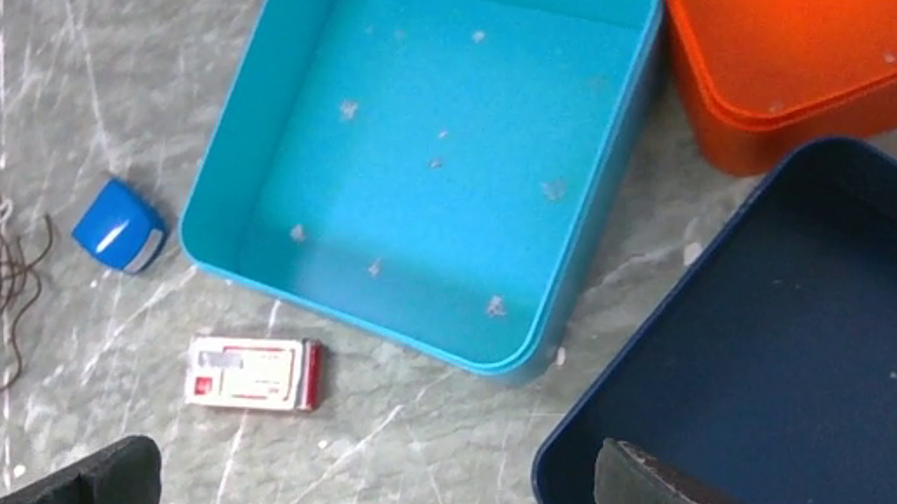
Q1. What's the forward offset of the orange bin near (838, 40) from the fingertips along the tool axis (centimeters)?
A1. 24.2 centimeters

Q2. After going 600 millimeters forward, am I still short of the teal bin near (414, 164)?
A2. no

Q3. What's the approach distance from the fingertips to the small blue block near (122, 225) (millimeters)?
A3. 248 millimeters

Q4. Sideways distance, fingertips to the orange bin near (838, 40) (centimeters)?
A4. right 19.8 centimeters

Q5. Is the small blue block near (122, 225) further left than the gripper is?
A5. yes

